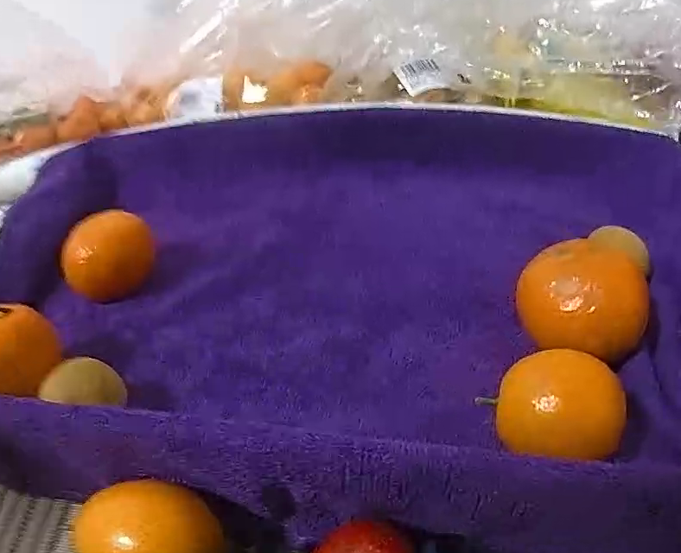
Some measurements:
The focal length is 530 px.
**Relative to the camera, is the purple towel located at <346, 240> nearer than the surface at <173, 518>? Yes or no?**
No

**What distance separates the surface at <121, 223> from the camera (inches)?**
~8.3 inches

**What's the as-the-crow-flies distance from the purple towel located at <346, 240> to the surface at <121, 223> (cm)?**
~9.5 centimeters

